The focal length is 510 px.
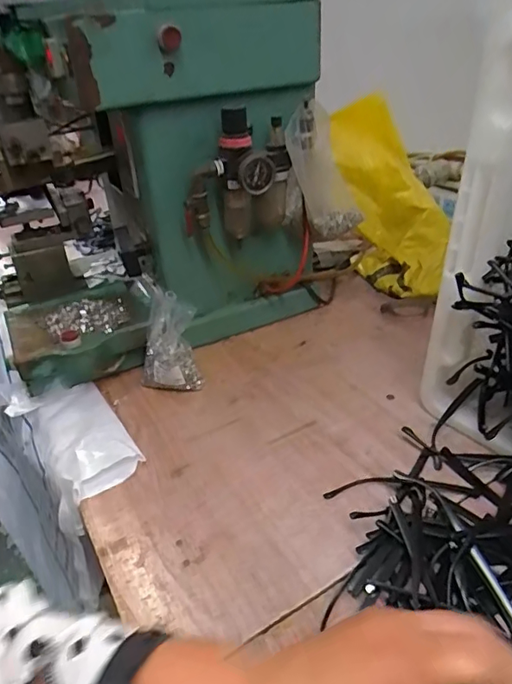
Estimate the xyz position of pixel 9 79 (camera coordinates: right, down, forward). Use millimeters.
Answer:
(-281, -298, 577)

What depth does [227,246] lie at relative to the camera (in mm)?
643

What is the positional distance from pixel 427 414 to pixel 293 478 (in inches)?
7.00

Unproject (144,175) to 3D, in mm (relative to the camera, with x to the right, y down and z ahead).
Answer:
(-143, -212, 648)

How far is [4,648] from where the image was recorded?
0.258 m

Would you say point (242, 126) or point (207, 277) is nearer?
point (242, 126)

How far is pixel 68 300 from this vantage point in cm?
69.3

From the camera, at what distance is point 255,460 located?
517 mm

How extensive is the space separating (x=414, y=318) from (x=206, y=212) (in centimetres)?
33.4

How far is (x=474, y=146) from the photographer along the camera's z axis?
1.365 ft

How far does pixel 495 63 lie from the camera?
1.260ft

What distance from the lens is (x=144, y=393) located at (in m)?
0.631

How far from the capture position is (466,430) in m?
0.526

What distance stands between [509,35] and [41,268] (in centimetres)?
63.1

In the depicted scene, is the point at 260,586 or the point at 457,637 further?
the point at 260,586

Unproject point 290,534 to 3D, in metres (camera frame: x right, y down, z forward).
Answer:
(0.029, 0.166, 0.438)

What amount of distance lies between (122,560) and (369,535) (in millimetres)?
208

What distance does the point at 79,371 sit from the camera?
0.618m

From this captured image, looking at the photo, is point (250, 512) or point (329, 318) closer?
point (250, 512)

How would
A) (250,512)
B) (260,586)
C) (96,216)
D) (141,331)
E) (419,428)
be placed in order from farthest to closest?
1. (96,216)
2. (141,331)
3. (419,428)
4. (250,512)
5. (260,586)

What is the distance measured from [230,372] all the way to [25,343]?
0.248 metres

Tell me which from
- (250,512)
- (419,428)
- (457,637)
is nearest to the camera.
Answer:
(457,637)

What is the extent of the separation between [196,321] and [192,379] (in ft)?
0.363
